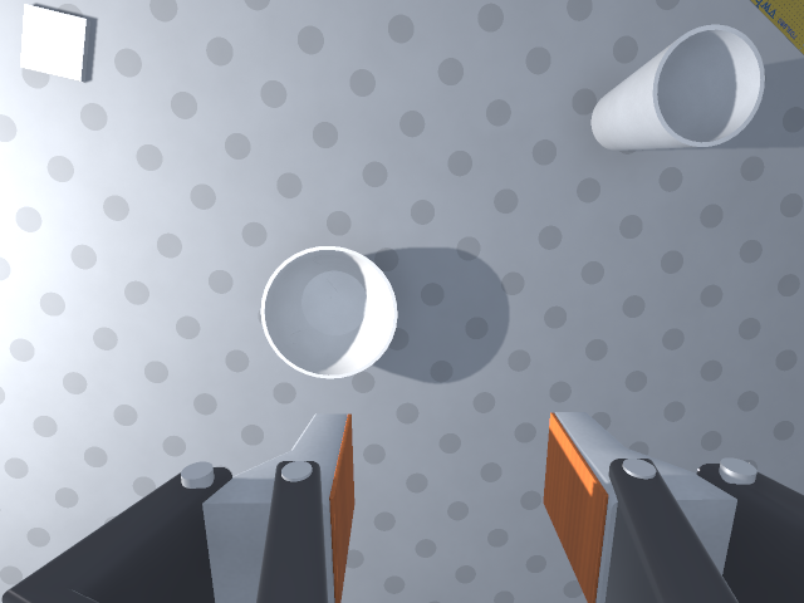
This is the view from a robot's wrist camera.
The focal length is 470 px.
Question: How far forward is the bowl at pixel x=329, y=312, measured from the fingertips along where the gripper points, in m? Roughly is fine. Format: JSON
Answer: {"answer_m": 0.33}

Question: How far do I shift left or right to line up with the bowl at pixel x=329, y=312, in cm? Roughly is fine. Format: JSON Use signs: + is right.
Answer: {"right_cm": -7}

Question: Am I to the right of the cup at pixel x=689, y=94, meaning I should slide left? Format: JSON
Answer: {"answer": false}

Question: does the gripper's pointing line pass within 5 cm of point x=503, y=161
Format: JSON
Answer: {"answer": false}

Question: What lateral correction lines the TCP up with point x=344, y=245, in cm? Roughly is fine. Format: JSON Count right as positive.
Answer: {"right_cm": -6}

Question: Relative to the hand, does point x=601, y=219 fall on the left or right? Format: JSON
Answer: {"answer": "right"}

